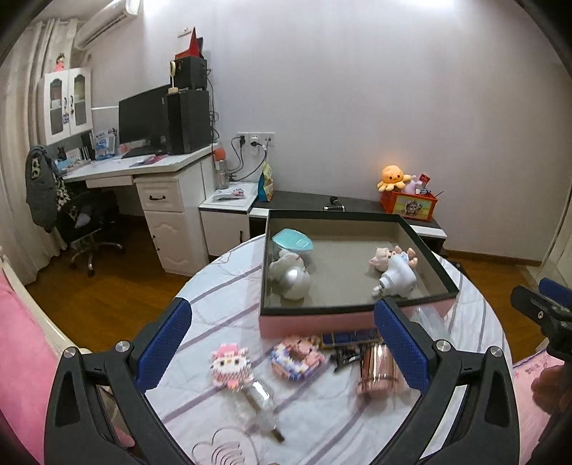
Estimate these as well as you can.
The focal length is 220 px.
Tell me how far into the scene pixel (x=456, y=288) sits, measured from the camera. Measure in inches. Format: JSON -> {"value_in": 9}
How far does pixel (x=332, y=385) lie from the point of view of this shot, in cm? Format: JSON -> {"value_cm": 20}
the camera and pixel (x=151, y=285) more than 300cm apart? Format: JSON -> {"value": false}
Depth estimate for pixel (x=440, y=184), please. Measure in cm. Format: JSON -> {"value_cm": 124}
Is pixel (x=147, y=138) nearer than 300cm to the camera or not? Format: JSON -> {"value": true}
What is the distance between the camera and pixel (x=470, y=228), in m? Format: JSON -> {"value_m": 1.34}
